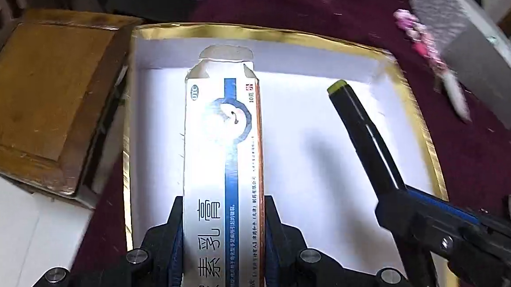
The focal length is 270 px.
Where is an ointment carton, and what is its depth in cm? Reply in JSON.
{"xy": [224, 191], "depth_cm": 9.0}
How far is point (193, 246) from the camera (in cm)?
8.6
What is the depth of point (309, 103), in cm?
20.4
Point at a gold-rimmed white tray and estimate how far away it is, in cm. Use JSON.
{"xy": [415, 120], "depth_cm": 19.2}
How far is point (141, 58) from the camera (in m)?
0.169
